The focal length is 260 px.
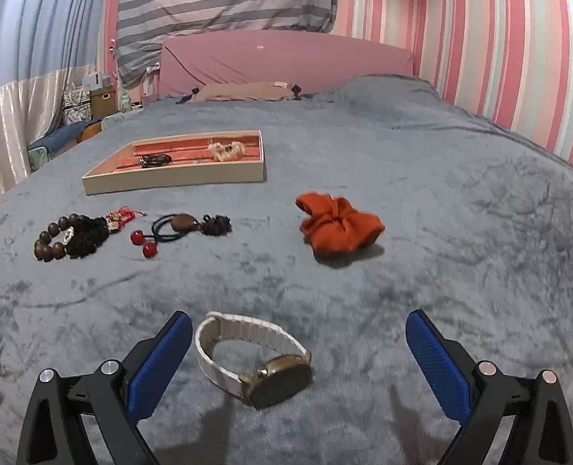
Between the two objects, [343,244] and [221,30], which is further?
[221,30]

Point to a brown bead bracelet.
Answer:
(50,243)

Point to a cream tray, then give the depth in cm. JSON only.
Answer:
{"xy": [169, 179], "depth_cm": 38.1}

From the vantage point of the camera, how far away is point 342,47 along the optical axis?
5.238ft

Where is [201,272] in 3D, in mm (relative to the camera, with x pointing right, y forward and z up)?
(-78, 230, -36)

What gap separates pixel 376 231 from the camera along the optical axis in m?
0.241

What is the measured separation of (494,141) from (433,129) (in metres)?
0.212

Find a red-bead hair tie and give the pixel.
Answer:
[175, 226]

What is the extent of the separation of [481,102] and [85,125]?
2688 mm

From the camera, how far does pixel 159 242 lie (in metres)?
0.264

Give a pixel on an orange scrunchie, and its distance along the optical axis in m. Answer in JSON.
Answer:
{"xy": [338, 226], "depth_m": 0.244}

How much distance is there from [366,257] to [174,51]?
216.7 centimetres

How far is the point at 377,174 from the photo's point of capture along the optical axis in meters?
0.464

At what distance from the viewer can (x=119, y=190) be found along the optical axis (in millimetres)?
375

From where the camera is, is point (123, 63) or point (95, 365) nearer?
point (95, 365)

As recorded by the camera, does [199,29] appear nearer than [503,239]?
No

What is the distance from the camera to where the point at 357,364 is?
16.5 centimetres

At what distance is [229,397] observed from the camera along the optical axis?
0.141 metres

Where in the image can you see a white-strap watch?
(254, 361)

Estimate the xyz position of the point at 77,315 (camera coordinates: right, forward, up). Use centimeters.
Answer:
(-18.7, 16.8, -7.1)

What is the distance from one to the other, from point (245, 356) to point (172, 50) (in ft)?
7.332

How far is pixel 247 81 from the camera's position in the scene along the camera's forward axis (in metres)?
1.700
